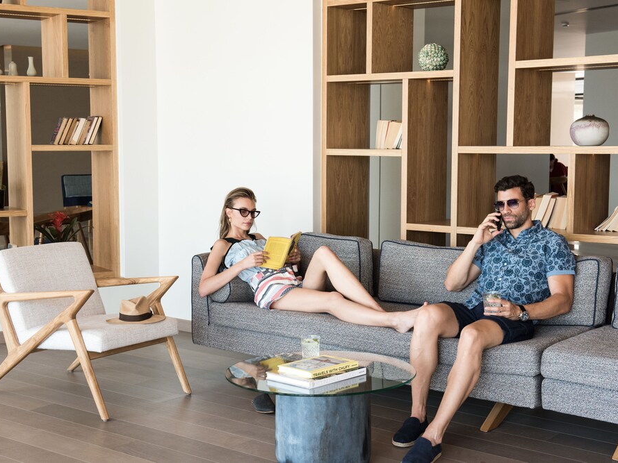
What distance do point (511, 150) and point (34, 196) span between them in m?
3.53

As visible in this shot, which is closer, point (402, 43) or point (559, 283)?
point (559, 283)

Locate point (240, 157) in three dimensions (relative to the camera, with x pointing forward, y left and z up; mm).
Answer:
(5635, 497, 537)

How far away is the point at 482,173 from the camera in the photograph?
4.91 metres

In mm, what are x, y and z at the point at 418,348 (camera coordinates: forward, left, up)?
(3616, -504, -543)

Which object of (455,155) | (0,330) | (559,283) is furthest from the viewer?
(0,330)

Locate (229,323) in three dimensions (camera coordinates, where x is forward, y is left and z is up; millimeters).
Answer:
(4518, 459, -532)

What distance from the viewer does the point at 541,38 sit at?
4630 millimetres

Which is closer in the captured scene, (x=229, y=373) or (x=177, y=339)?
(x=229, y=373)

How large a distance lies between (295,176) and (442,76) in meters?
1.23

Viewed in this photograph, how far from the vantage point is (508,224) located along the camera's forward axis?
4024 mm

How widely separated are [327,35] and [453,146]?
3.84ft

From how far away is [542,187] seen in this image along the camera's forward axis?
9268 mm

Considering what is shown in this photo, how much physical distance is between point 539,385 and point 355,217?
229cm

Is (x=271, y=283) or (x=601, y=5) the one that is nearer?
(x=271, y=283)

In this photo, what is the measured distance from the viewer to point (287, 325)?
167 inches

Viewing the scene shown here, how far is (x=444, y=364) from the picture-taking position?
12.1 feet

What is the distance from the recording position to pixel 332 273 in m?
4.31

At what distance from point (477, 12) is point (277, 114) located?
1509mm

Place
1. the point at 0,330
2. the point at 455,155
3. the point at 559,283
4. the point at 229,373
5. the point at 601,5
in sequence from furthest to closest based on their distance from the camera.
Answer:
1. the point at 601,5
2. the point at 0,330
3. the point at 455,155
4. the point at 559,283
5. the point at 229,373

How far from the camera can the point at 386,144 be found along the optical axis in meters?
5.06

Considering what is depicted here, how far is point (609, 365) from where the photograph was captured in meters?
3.24

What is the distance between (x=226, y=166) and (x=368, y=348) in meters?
2.26
